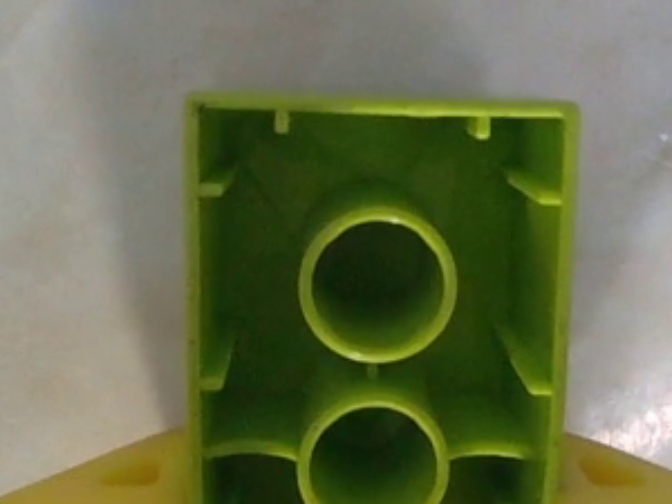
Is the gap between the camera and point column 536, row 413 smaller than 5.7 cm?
no

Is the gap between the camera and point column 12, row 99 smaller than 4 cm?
no

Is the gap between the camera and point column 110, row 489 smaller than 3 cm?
no

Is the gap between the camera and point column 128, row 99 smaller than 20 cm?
yes

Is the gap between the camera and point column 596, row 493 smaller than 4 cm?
no

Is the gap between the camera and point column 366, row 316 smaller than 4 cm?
no

